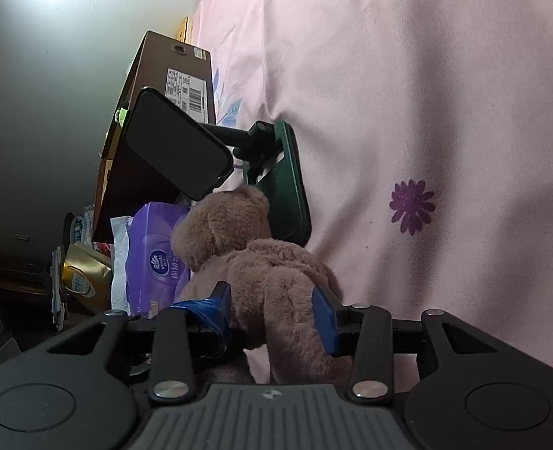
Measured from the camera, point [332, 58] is 23.4 centimetres away.
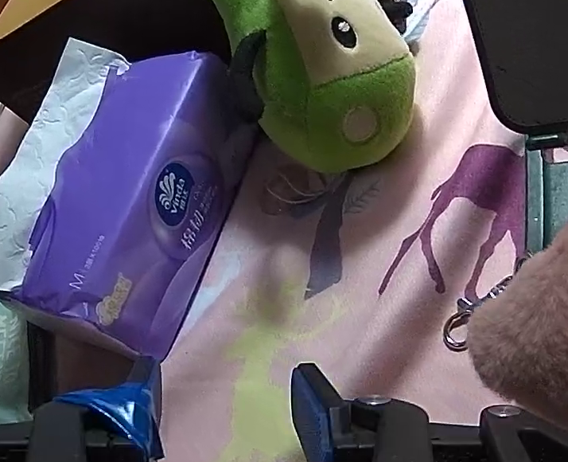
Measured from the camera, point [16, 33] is 34.6 centimetres away.
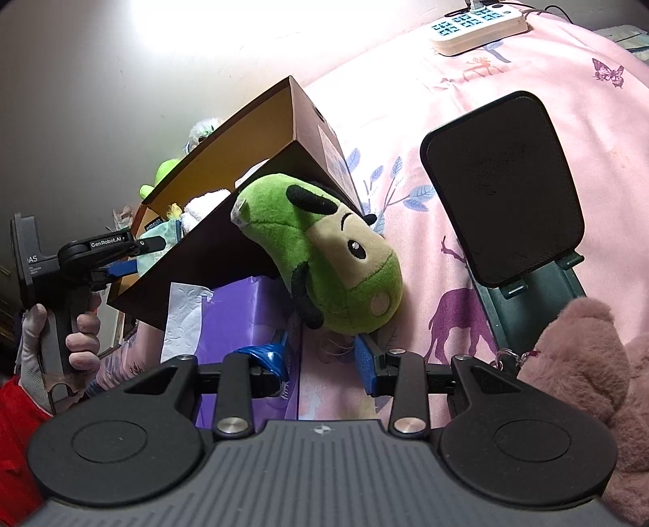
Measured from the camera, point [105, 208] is 77.7 centimetres away.
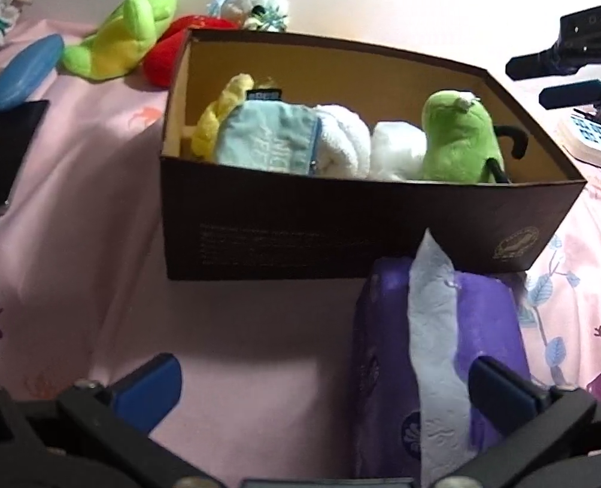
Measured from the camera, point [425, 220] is 28.1 centimetres away.
